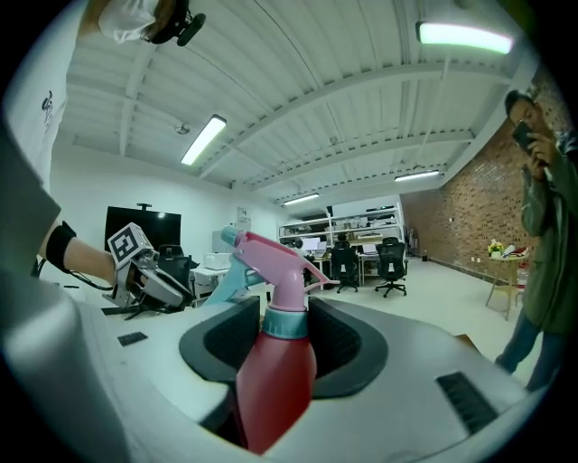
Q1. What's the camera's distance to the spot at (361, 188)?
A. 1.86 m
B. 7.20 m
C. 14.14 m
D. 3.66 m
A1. D. 3.66 m

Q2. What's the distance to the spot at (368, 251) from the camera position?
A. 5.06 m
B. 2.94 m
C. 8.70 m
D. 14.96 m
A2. B. 2.94 m

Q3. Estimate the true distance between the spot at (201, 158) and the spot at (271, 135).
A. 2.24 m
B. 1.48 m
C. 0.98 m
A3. B. 1.48 m

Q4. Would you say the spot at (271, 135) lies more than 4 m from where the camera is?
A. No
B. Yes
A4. A. No

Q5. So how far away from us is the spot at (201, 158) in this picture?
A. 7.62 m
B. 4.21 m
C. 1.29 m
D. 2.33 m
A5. D. 2.33 m

